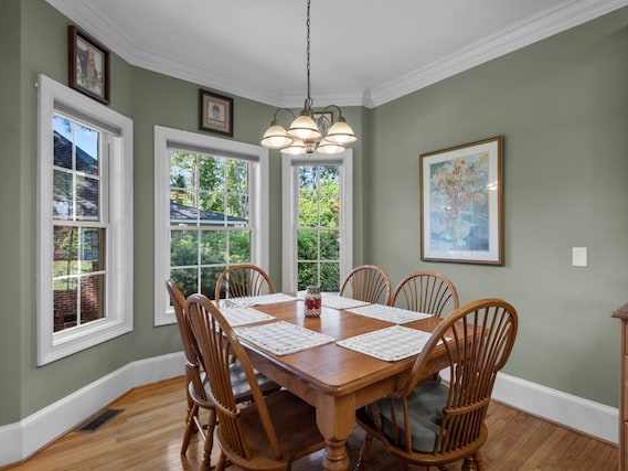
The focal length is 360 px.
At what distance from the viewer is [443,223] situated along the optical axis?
9.75ft

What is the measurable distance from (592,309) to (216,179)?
3.09m

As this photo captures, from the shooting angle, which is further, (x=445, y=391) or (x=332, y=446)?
(x=445, y=391)

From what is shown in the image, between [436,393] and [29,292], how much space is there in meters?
2.28

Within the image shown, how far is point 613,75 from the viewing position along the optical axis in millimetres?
2052

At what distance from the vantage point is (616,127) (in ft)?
6.68

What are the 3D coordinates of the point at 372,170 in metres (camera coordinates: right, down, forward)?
(0.61, -0.68, 3.67)

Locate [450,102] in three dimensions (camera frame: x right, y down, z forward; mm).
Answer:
(1154, -1124, 2943)

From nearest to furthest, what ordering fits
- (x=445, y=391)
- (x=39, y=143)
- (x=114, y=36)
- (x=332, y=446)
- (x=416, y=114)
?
(x=332, y=446) → (x=445, y=391) → (x=39, y=143) → (x=114, y=36) → (x=416, y=114)

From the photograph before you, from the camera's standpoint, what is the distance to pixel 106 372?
2633mm

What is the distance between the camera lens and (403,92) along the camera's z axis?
10.9 feet

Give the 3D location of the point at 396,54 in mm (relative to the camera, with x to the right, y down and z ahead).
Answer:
(683, -1488, 2893)

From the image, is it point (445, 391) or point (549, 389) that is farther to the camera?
point (549, 389)

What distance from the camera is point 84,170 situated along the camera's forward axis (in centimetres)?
260

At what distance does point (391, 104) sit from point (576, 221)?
196 cm

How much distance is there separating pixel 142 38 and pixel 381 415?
302cm

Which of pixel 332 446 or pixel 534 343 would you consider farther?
pixel 534 343

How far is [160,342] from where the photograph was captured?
3043 mm

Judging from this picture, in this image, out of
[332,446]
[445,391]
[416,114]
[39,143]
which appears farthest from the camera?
[416,114]

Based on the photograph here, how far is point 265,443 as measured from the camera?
1322mm

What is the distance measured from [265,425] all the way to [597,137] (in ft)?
8.06

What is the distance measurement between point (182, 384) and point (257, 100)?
2.67m

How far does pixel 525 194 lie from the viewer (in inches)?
97.0
